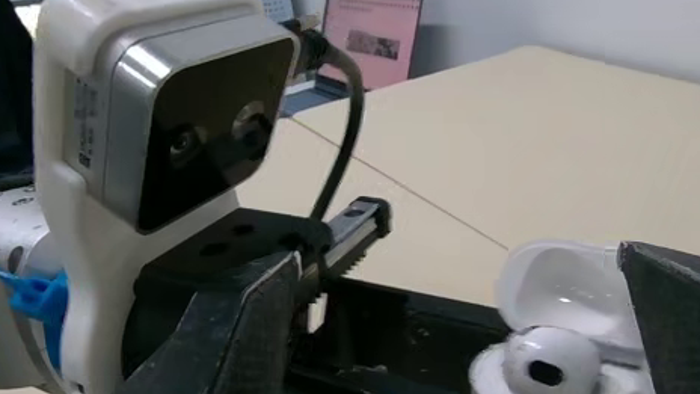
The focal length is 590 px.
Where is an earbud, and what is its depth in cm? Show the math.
Pixel: (551, 364)
Edges: (504, 367), (599, 367)
Size in the image = 599 - 504 = 95 px
Actual size ≈ 1.5 cm
Depth = focal length * actual size / size in the image = 590 * 1.5 / 95 = 9.3 cm
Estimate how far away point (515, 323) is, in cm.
10.5
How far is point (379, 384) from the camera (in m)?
0.107
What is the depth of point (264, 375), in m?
0.079
